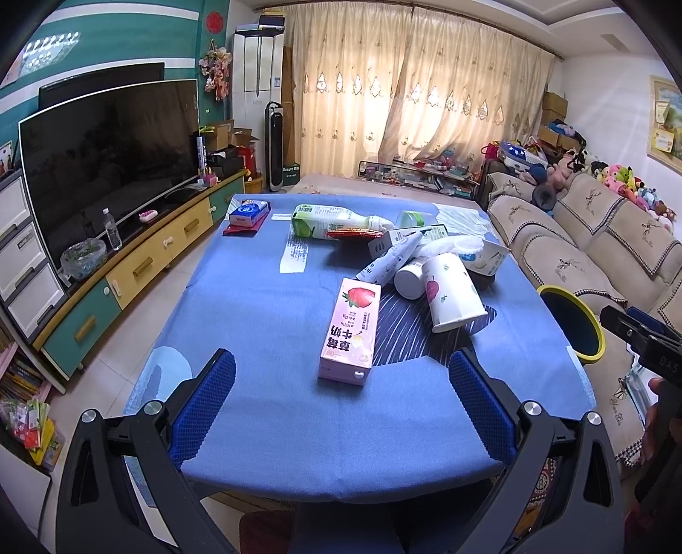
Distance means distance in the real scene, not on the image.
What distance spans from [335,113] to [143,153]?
2.03 meters

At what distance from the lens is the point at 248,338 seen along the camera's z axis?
288mm

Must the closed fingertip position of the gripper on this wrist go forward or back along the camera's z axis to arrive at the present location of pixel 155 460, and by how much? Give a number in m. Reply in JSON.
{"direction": "back", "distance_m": 0.089}

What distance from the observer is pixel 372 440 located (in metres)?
0.21

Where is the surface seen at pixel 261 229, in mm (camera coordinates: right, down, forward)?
(-150, -101, 489)

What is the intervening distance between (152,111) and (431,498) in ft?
6.82

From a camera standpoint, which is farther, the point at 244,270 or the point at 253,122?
the point at 253,122

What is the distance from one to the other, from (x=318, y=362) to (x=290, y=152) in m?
2.85

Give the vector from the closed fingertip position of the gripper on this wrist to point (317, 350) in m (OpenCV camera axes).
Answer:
(-0.024, 0.042, 0.154)

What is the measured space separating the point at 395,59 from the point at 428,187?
4.846 feet

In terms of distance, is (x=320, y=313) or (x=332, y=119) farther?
(x=332, y=119)

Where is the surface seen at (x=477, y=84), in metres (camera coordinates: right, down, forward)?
(1.467, -2.085, 1.900)

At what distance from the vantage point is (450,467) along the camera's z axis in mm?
181

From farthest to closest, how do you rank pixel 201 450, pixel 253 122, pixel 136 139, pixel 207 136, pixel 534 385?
pixel 253 122 > pixel 207 136 > pixel 136 139 > pixel 534 385 > pixel 201 450

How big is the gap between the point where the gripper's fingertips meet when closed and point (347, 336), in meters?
0.13

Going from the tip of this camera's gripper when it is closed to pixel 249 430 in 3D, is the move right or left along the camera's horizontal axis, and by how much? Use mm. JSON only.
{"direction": "left", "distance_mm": 82}

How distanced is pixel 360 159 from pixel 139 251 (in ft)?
7.95

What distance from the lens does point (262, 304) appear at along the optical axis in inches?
13.13

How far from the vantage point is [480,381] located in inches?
3.18

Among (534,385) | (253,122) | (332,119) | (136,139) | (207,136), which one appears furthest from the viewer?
(332,119)

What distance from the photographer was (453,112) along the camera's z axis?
2191 millimetres

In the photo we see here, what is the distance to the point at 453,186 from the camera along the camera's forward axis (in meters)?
2.37

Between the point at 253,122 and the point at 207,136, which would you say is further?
the point at 253,122

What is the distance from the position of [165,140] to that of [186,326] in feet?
5.89

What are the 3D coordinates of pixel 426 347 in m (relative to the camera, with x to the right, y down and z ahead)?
(0.106, 0.079, 0.297)

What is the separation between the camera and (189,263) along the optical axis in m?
1.55

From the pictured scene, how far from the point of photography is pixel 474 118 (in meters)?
2.16
